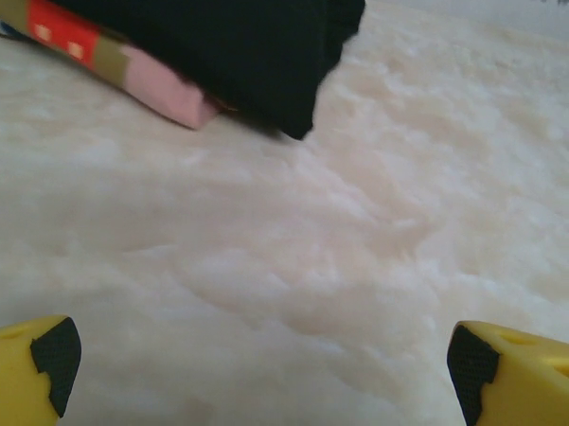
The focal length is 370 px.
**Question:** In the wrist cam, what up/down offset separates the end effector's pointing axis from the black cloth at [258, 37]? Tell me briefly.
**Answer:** Around 6.3 centimetres up, I think.

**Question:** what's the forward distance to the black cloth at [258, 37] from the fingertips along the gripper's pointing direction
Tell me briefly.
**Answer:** 16.5 centimetres more.

